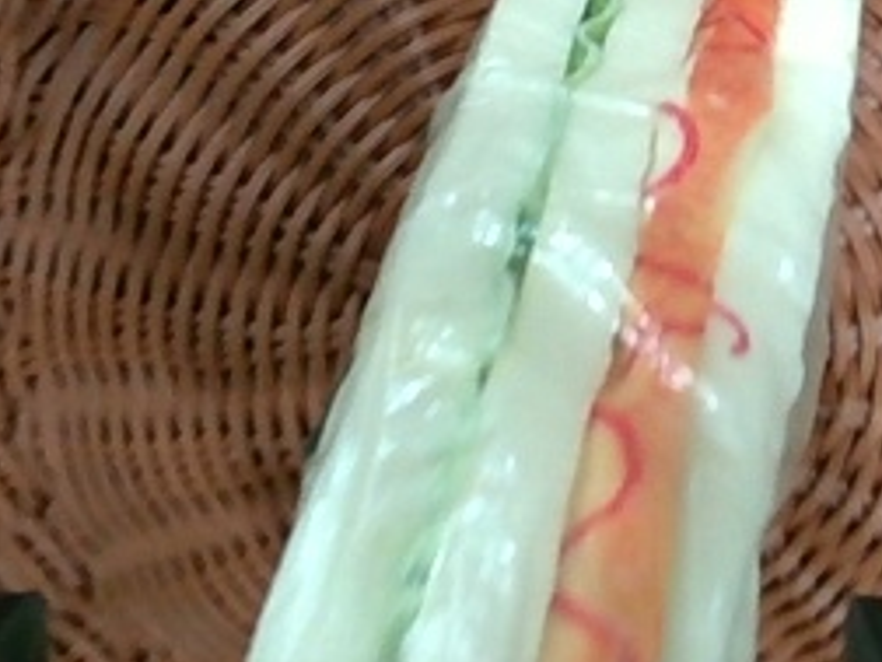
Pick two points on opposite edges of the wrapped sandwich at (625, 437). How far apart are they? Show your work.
Actual size ≈ 5.3 cm
Endpoints: (341, 385), (792, 468)
Size in the image = √((792 - 341)² + (468 - 385)²) = 459 px
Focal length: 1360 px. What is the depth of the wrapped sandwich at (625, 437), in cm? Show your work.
Depth = focal length × actual size / size in the image = 1360 × 5.3 / 459 = 15.7 cm
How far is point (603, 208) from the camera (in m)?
0.165
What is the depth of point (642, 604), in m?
0.136
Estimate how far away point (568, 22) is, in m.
0.186
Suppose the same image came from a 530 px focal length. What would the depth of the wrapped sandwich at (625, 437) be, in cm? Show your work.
Depth = focal length × actual size / size in the image = 530 × 5.3 / 459 = 6.1 cm
